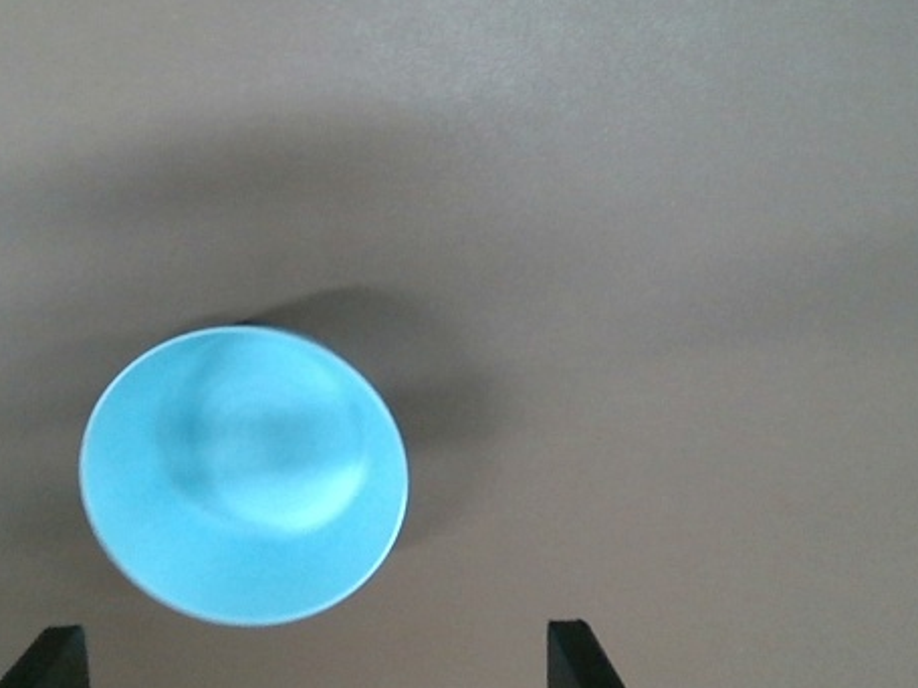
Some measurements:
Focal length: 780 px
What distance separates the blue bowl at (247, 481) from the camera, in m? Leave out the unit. 0.334
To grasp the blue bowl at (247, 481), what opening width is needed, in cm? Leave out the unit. 11.8
